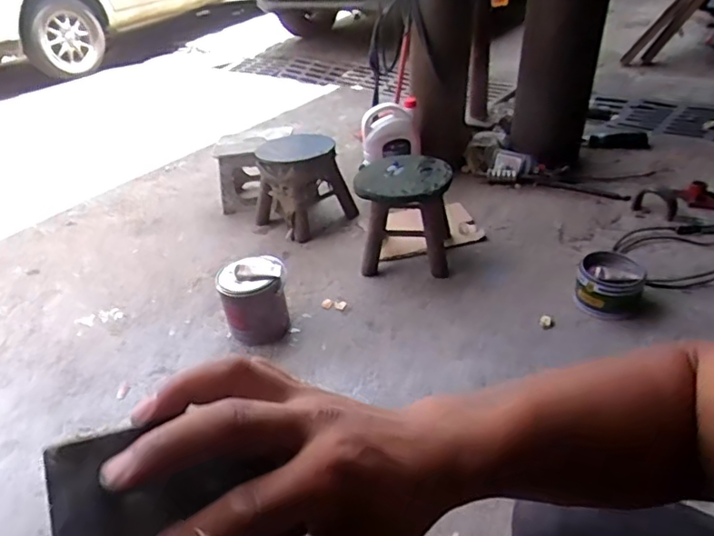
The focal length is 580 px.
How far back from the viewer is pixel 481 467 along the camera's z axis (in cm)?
28.4

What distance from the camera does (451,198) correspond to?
1991 mm

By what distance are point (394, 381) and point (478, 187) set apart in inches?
38.57

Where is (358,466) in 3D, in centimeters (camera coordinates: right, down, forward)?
(0.1, 8.1, 23.5)

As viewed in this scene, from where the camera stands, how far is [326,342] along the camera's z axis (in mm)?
1411

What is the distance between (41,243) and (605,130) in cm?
234.3

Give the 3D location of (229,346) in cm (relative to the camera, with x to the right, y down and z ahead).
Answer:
(-32.6, 20.1, 147.5)

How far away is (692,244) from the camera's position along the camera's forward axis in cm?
168.3

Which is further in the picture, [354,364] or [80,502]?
[354,364]

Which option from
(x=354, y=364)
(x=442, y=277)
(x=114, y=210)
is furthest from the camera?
(x=114, y=210)

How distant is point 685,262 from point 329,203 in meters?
1.088

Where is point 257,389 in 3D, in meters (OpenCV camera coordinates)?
(-0.044, 0.054, 0.257)

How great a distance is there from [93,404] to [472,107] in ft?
5.847

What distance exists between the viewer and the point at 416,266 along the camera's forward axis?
1.673 metres

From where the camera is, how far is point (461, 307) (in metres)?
1.462

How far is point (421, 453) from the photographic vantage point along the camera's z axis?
26.1cm

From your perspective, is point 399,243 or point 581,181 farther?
point 581,181

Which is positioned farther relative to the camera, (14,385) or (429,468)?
(14,385)

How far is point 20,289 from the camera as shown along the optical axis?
1.788 metres

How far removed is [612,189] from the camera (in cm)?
208.2

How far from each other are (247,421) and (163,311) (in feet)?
4.762

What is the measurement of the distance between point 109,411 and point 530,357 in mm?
957

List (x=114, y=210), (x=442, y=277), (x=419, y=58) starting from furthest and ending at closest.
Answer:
(x=114, y=210), (x=419, y=58), (x=442, y=277)
